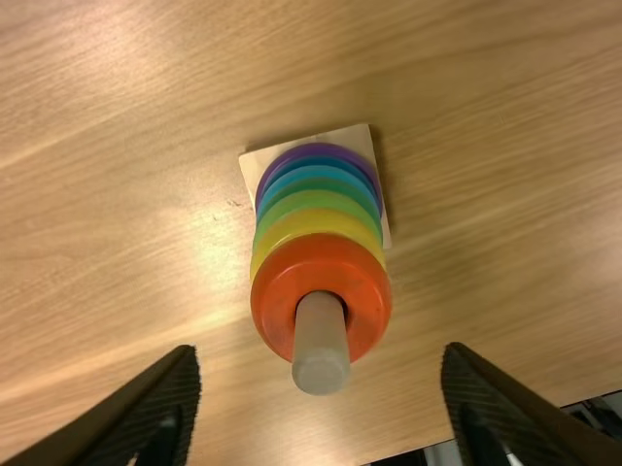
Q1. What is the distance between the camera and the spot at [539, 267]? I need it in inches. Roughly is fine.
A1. Roughly 11 inches

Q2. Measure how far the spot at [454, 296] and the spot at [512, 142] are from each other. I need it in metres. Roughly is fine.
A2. Roughly 0.12 metres

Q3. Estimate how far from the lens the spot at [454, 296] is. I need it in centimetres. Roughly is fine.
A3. Roughly 29 centimetres

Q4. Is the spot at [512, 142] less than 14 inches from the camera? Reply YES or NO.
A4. YES

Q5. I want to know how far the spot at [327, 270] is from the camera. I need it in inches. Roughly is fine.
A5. Roughly 6 inches

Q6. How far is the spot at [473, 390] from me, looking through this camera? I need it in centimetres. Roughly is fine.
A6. Roughly 7 centimetres

